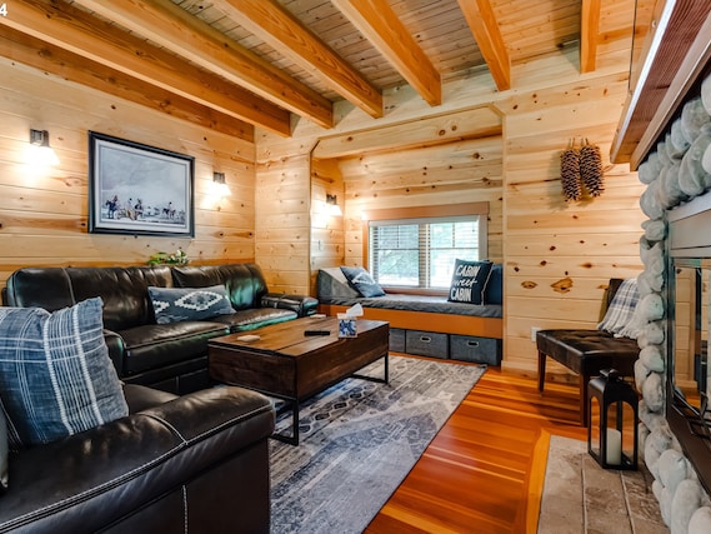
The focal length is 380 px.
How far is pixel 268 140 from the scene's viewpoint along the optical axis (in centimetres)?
459

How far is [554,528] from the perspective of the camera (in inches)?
55.3

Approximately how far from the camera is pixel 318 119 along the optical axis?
3.99 metres

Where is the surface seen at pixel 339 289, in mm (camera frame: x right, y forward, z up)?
(-185, 4330, -254)

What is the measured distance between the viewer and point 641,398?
1950 millimetres

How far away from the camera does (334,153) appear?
4274 mm

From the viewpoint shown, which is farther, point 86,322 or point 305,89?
point 305,89

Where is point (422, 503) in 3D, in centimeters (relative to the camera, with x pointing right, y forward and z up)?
(27, 156, -96)

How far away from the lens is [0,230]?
8.65 ft

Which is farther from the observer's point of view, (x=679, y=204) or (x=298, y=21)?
(x=298, y=21)

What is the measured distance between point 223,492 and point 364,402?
157 cm

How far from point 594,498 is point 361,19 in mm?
2687

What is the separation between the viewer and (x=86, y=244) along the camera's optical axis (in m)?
3.13

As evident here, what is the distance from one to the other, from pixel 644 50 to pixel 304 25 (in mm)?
2349

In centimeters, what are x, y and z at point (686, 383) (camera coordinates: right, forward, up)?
(115, 135, -40)

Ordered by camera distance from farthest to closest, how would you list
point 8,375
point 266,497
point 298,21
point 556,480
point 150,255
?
1. point 150,255
2. point 298,21
3. point 556,480
4. point 266,497
5. point 8,375

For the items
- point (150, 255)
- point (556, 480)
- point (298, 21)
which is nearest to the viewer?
point (556, 480)

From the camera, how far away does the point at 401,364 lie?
3.47 m

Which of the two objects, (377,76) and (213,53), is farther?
(377,76)

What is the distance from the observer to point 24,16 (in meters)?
2.32

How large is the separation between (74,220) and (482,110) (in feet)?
11.7

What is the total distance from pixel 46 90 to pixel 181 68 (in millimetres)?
1013

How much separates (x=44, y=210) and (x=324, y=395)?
251 centimetres
